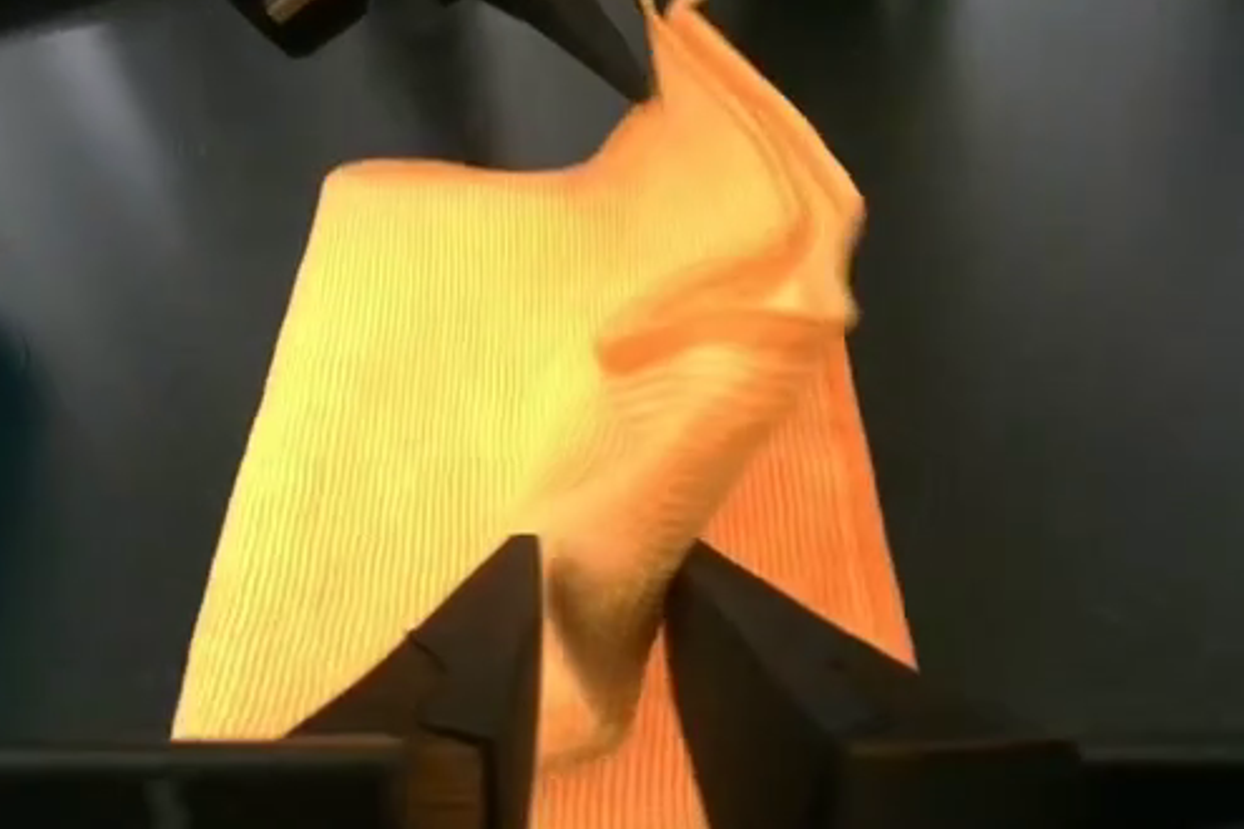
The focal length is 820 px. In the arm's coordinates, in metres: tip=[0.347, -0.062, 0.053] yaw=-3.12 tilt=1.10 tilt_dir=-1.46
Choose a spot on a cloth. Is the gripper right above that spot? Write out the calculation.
Cloth: pixel (559, 365)
Spot straight below the gripper: (604, 576)
Offset right in the picture ≈ -0.011 m
Offset up in the picture ≈ 0.085 m
Picture right, in the arm's axes = (cos(yaw), sin(yaw)) = (cos(-3.12), sin(-3.12)) = (-1.000, -0.022)
Picture up, in the arm's axes = (-sin(yaw), cos(yaw)) = (0.022, -1.000)
Move = offset right × picture right + offset up × picture up = -0.011 × (-1.000, -0.022) + 0.085 × (0.022, -1.000) = (0.013, -0.085) m
Goal = tip + move = (0.347, -0.062) + (0.013, -0.085) = (0.360, -0.147) m
Length of the move = √(0.013² + (-0.085)²) = 0.086 m
Lined up (within 0.02 m)? 0.086 ≥ 0.02, so no
